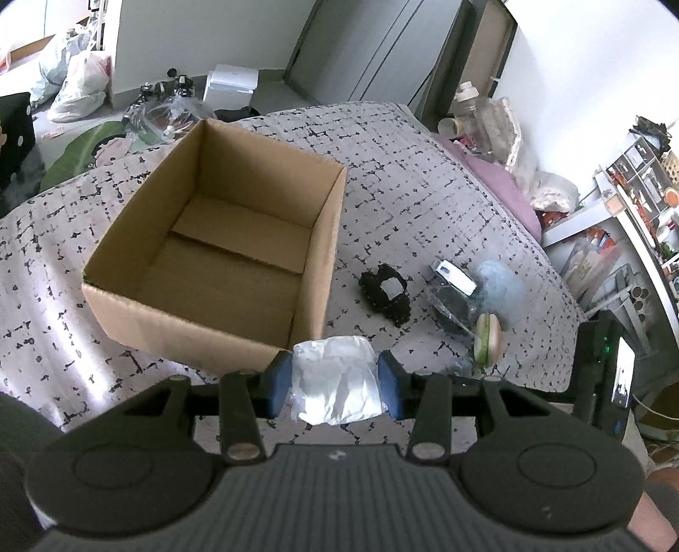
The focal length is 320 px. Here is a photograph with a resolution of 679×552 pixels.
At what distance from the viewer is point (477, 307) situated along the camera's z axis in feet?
1.123

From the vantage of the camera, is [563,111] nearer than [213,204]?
No

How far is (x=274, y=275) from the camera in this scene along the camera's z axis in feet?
1.005

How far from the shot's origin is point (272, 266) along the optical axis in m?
0.310

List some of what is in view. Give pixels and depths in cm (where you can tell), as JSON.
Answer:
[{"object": "patterned bedspread", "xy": [425, 191], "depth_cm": 49.1}, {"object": "floor", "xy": [55, 145]}, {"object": "stand", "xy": [620, 382]}, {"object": "white plastic-wrapped soft packet", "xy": [335, 382], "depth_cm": 12.9}, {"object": "pink pillow", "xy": [501, 187], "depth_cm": 65.2}, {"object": "open cardboard box", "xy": [212, 255], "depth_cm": 29.1}]

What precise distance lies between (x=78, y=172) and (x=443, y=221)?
41.49 inches

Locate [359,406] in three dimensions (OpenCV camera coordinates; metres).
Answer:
(0.010, 0.052, 0.127)

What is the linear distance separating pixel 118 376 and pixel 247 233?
190mm

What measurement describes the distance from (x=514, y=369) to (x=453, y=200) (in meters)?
0.302

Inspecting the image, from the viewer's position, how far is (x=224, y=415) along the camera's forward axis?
7.2cm

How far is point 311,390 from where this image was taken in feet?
0.418

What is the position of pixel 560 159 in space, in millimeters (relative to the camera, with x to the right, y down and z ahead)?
(760, -424, 813)

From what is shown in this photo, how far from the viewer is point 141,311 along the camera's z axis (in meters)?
0.154

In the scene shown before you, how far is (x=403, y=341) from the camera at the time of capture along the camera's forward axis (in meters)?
0.323

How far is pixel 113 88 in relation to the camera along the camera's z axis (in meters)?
0.822

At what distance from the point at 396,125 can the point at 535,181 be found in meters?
0.455

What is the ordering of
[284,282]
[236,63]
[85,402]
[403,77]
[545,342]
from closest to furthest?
[85,402]
[284,282]
[545,342]
[403,77]
[236,63]

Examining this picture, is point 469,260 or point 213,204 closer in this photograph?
point 213,204
